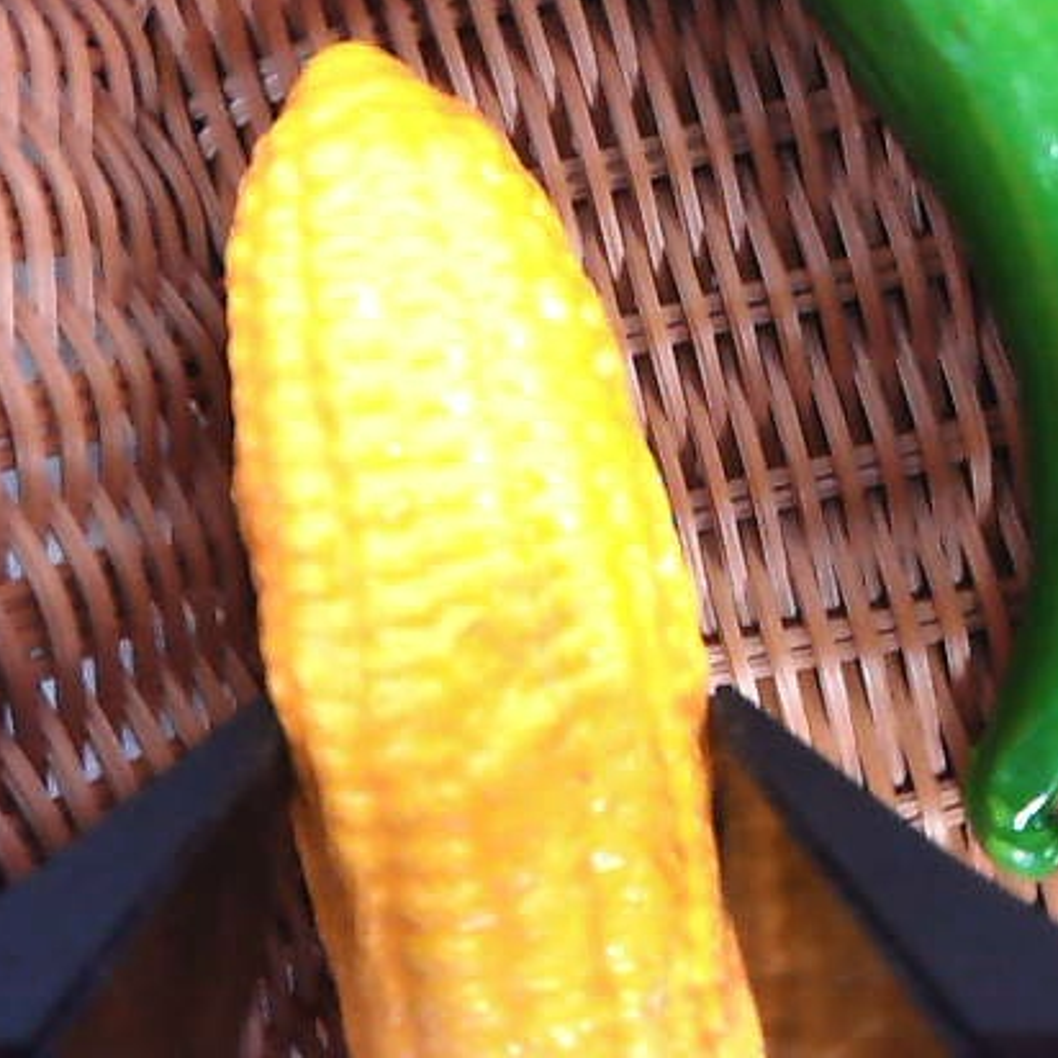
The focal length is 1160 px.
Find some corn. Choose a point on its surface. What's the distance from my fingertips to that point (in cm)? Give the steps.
Where the fingertips would meet: pixel (511, 723), depth ≈ 12.3 cm
Corn: pixel (471, 594), depth ≈ 10.8 cm
Forward = object depth - fingertip depth = 10.8 - 12.3 = -1.5 cm
Right of the fingertips ≈ -0.4 cm
Down from the fingertips ≈ -1.6 cm
Total distance = sqrt(forward^2 + right^2 + down^2) = sqrt((-1.5)^2 + (-0.4)^2 + (-1.6)^2) = 2.2 cm
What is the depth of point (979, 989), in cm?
7.0
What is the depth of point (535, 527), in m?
0.110
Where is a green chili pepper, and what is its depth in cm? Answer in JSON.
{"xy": [1007, 263], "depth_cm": 13.0}
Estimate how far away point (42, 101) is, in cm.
13.3
